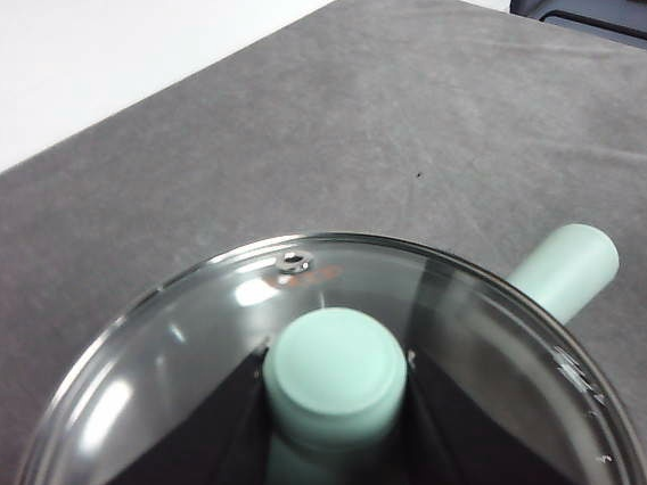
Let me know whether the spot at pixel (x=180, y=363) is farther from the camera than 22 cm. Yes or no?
No
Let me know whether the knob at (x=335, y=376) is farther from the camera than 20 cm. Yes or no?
No
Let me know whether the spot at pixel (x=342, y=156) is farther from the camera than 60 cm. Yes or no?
No
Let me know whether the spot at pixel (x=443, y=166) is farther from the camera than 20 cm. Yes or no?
Yes
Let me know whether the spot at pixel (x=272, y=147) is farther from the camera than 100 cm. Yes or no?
No
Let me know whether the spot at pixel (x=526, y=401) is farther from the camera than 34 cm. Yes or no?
No
